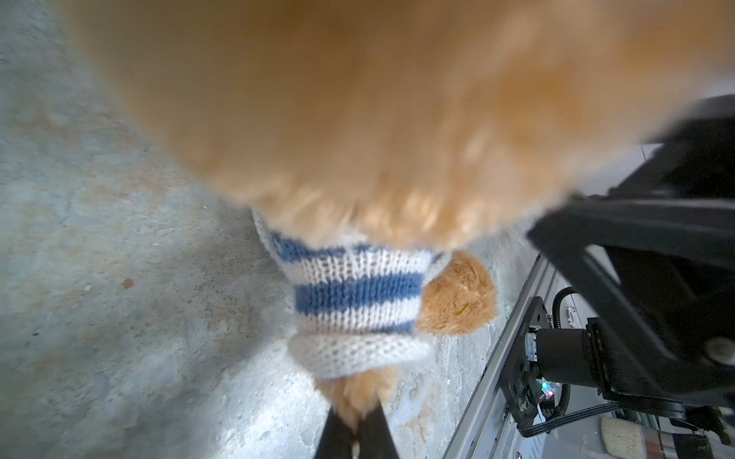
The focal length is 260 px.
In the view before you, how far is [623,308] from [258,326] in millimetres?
152

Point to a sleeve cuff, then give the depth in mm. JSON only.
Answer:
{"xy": [358, 354], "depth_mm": 69}

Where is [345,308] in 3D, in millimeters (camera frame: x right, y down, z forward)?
(-3, 17, 73)

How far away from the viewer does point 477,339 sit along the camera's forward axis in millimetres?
291

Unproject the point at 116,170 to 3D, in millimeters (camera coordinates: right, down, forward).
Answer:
(-108, -32, 116)

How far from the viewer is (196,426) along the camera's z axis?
0.380 ft

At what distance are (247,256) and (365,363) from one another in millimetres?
101

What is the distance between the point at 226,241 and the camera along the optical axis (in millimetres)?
139

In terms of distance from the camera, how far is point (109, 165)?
0.376 ft

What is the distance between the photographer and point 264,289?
0.147m

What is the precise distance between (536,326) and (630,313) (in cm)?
33.7

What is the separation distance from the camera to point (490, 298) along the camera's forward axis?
0.153 m

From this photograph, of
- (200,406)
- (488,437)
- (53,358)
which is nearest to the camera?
(53,358)

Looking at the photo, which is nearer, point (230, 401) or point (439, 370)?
point (230, 401)

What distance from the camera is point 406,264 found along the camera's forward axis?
0.259 ft

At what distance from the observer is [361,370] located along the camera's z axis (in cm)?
7.0

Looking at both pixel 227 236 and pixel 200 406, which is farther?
pixel 227 236

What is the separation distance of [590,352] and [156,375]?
0.412 m
